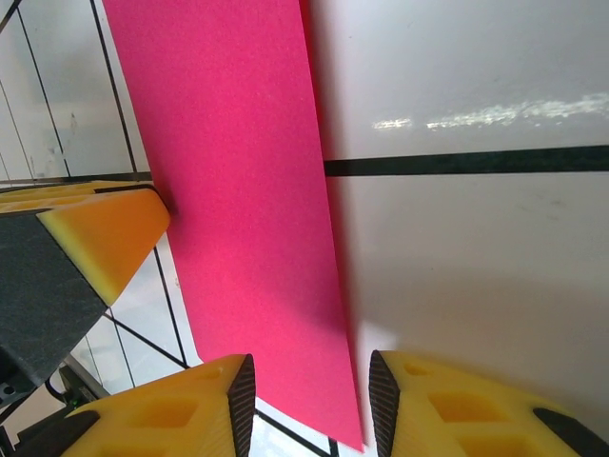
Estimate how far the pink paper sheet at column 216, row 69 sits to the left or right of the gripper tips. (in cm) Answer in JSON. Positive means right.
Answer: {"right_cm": -3}
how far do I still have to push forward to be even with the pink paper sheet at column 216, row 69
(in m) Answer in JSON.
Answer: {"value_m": 0.05}
